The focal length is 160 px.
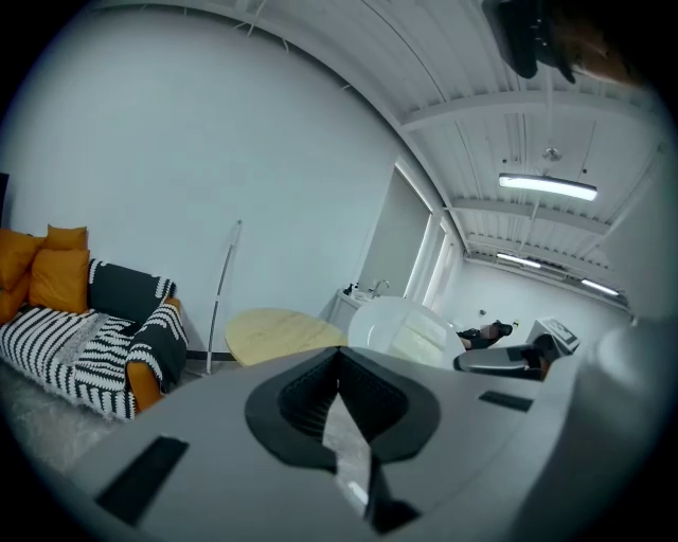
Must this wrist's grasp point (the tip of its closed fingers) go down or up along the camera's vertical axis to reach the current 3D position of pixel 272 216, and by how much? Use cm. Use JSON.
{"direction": "up", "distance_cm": 43.9}

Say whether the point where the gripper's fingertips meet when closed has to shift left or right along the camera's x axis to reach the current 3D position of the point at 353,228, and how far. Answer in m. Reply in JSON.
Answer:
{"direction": "right", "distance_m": 0.134}

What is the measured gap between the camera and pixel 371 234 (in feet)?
5.45

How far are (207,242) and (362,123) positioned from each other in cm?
173.0

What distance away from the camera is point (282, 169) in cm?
100.2

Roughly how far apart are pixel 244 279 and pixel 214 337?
515 mm

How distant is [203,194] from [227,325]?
82.0cm

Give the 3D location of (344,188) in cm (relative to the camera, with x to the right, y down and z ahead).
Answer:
(5.6, -73.1, 133.5)

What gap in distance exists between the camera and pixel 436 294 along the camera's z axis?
3733 mm

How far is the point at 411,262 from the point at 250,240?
231.1 cm

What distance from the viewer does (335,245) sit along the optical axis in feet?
4.69

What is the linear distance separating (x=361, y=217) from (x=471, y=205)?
2.32m

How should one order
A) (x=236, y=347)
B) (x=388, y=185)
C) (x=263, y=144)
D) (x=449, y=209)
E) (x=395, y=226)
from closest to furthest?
(x=236, y=347)
(x=263, y=144)
(x=388, y=185)
(x=395, y=226)
(x=449, y=209)

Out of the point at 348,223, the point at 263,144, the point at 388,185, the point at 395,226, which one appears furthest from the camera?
the point at 395,226

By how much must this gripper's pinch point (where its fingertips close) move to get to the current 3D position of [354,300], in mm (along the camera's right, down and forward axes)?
(133, 209, 1291)

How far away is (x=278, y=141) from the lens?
36.16 inches

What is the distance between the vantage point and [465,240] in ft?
11.40

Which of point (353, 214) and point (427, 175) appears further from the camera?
point (427, 175)

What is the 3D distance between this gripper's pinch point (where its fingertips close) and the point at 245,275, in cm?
114.8

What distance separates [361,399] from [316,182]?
4.452 ft

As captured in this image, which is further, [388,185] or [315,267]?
[388,185]

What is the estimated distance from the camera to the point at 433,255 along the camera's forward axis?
9.872 ft

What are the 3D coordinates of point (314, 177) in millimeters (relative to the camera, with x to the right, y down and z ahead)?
(-192, -739, 1151)

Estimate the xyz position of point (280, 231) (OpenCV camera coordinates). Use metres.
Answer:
(-0.428, -0.290, 1.118)

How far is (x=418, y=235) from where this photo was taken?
2.44 metres

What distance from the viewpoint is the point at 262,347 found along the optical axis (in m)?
0.52
